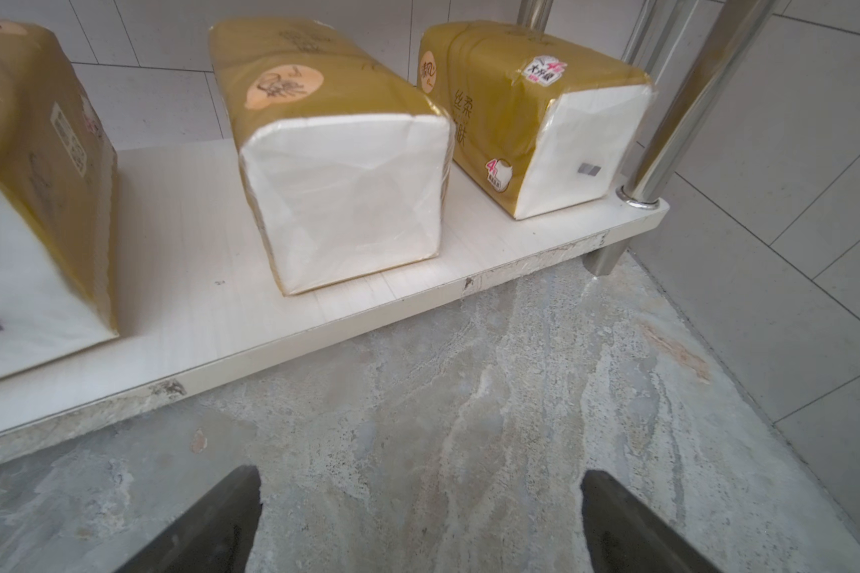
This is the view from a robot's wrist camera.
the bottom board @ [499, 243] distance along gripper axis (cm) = 13.1
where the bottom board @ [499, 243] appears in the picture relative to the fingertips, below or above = above
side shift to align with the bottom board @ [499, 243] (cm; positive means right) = 4.7
